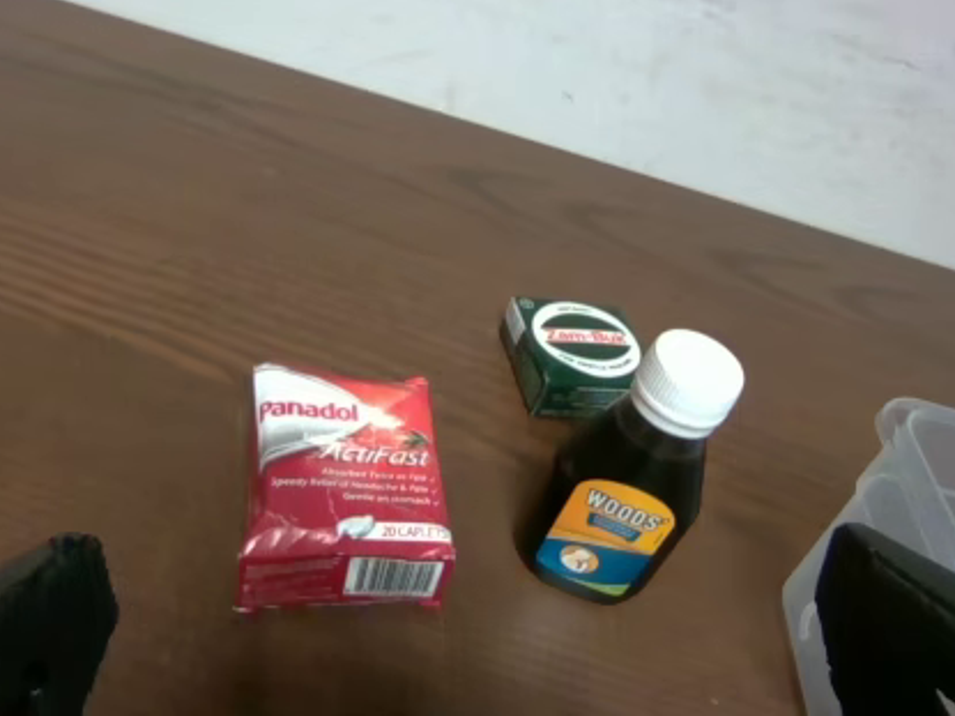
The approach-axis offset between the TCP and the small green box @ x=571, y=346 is 24.3 cm.
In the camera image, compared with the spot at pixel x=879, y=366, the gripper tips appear lower.
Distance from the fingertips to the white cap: 14.8 cm.
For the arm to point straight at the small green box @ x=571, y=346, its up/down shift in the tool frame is 10.5 cm down.
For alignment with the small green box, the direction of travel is right.
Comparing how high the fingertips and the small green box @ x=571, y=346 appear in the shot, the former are lower.
